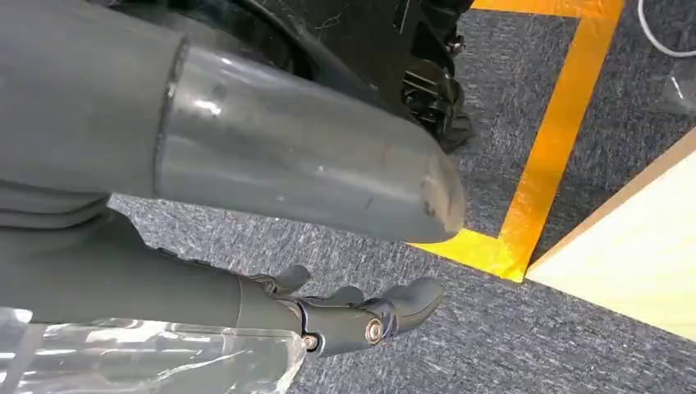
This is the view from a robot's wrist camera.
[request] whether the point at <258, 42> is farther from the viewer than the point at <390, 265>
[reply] no
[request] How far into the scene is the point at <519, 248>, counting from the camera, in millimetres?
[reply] 627 mm
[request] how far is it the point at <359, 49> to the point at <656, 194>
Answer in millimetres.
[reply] 179 mm
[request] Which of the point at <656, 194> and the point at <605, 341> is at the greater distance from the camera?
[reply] the point at <605, 341>
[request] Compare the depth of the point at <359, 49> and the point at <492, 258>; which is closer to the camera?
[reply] the point at <359, 49>
